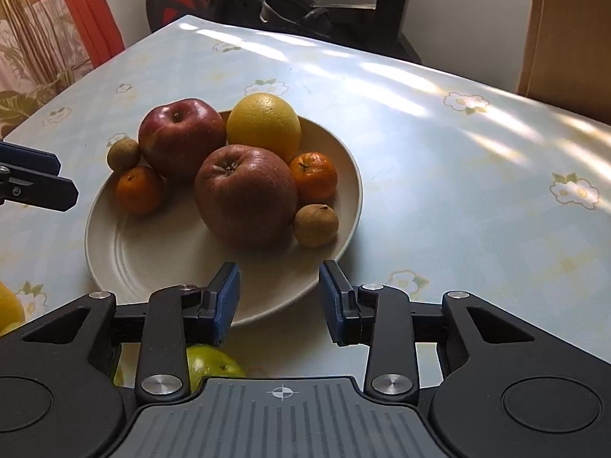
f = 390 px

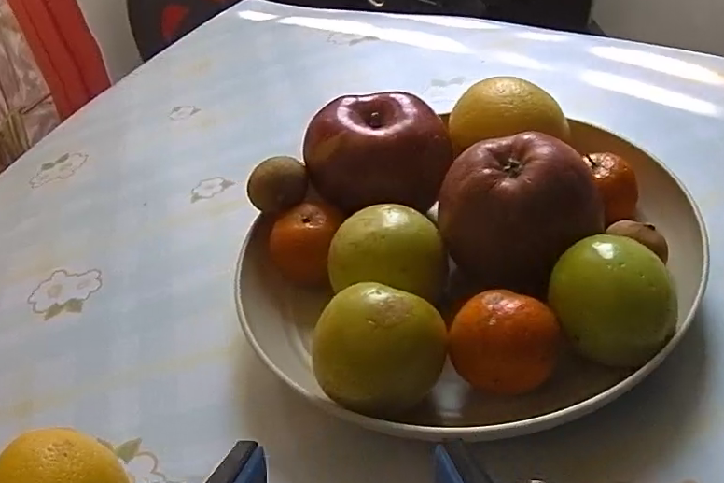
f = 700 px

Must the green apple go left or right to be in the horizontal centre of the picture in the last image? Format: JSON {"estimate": "left"}
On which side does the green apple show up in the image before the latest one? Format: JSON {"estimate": "left"}
